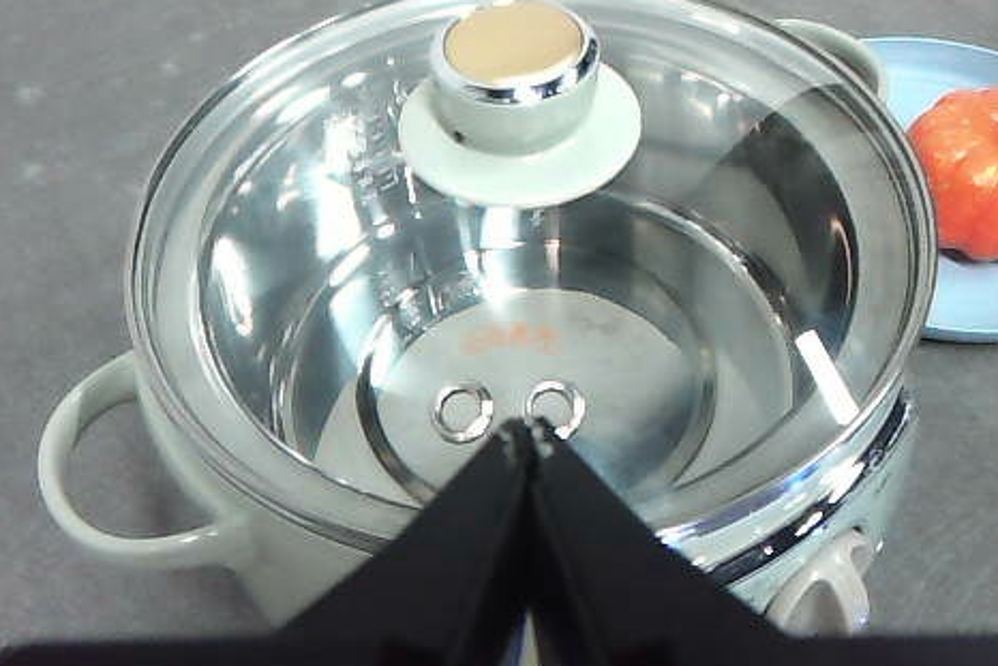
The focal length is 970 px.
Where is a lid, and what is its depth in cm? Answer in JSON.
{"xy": [330, 279], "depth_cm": 37.2}
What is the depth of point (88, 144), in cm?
54.6
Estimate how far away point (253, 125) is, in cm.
34.2
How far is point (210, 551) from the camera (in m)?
0.252
